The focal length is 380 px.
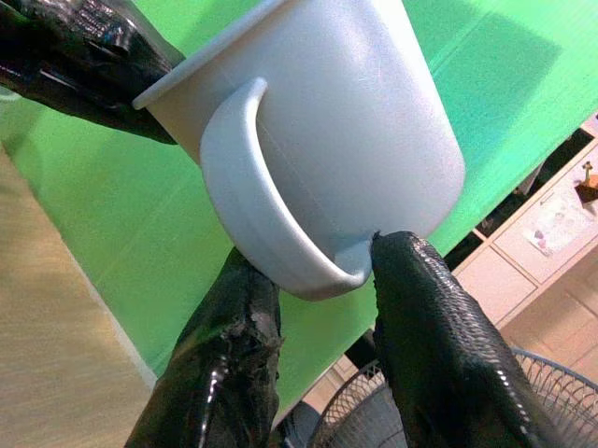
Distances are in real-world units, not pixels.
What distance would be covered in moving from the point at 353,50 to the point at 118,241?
0.875 ft

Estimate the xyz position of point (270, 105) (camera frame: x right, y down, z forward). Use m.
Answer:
(-0.006, -0.025, 0.080)

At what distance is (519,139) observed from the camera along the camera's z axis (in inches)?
7.87

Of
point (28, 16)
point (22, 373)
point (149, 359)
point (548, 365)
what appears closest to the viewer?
point (28, 16)

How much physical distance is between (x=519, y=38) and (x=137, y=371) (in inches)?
12.24

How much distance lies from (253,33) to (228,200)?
0.035 meters

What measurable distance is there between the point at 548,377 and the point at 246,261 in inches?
19.72

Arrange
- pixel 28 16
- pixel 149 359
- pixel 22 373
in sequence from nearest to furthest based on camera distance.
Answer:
1. pixel 28 16
2. pixel 22 373
3. pixel 149 359

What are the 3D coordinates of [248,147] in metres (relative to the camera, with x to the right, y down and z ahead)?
(-0.009, -0.013, 0.067)

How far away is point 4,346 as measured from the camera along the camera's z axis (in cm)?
20.2

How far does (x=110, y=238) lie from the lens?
29.8cm

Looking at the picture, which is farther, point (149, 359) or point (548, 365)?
point (548, 365)

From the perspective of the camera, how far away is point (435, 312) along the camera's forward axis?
6.3 centimetres

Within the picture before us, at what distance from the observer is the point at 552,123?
7.69 inches

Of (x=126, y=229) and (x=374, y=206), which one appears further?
(x=126, y=229)

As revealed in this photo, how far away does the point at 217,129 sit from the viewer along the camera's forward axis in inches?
2.91

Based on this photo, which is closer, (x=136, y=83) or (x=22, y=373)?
(x=136, y=83)

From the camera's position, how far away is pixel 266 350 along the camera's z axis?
0.209ft

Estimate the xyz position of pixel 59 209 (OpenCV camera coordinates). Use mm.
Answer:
(-205, -10, 321)

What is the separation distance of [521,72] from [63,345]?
0.310m

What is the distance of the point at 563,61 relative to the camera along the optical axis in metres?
0.197

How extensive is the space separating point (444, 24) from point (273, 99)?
0.191 meters

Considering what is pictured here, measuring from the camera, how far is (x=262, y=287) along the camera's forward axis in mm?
69
